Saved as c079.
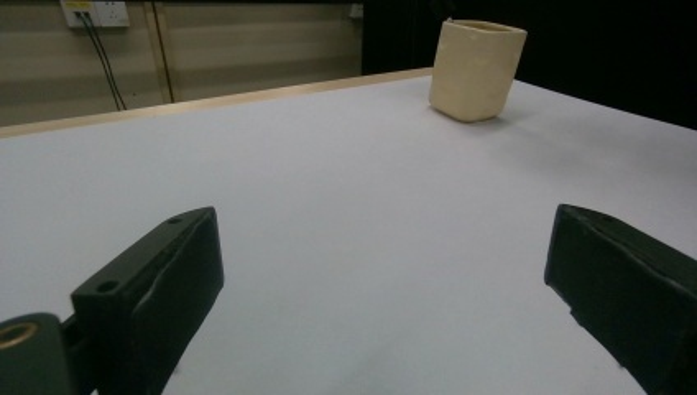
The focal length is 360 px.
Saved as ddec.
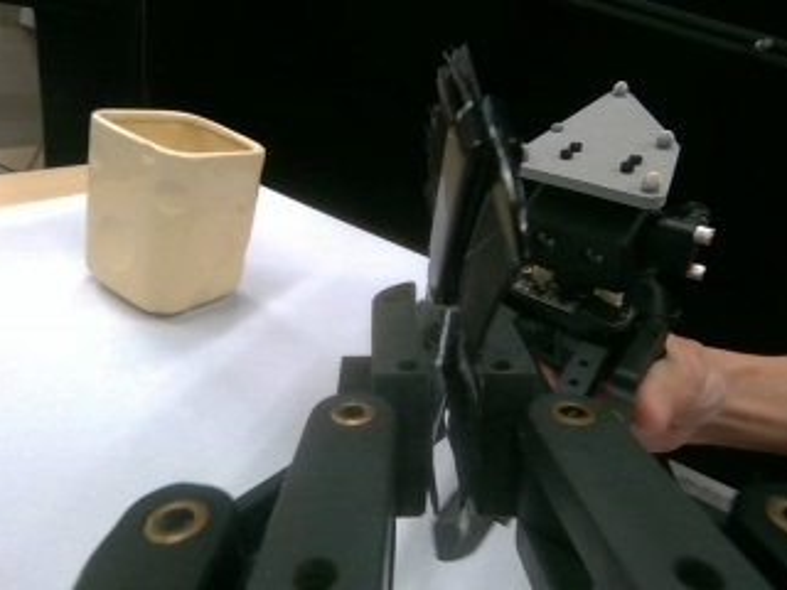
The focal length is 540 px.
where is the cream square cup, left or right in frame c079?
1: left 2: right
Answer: 2
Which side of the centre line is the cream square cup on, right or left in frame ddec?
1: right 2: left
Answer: 2
